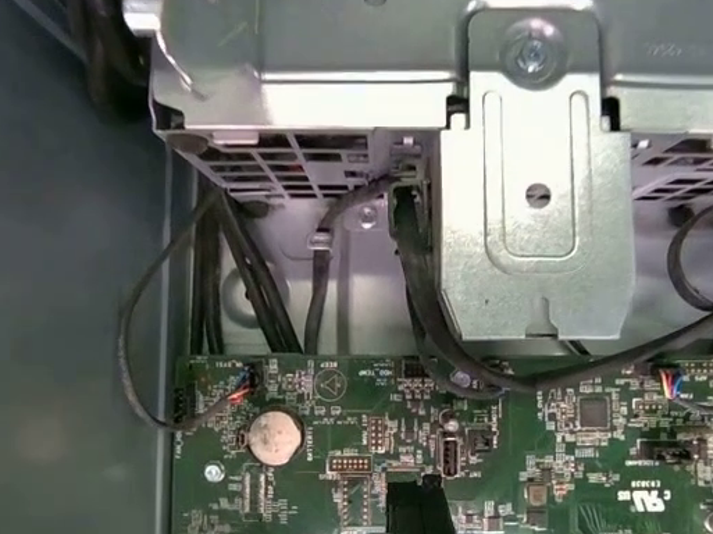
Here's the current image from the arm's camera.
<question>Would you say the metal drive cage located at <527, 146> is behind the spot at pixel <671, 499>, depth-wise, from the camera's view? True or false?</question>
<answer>False</answer>
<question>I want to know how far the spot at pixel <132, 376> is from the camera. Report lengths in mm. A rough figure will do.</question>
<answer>Depth: 185mm.</answer>
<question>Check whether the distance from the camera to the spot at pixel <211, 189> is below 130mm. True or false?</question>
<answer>False</answer>
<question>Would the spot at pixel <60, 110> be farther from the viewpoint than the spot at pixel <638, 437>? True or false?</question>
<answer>False</answer>
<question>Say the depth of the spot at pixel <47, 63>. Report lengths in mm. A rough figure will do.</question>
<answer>About 143mm from the camera.</answer>
